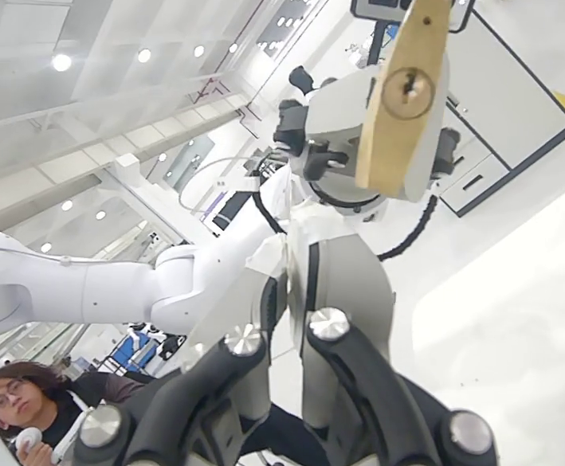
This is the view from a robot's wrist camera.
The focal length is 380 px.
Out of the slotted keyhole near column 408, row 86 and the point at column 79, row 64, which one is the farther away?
point at column 79, row 64
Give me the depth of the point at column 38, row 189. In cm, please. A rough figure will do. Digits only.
471
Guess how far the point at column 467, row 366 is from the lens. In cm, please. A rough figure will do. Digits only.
43
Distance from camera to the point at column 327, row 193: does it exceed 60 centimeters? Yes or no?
no
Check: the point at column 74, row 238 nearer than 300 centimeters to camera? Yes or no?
no
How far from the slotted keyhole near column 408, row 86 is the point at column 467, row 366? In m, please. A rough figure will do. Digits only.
0.40
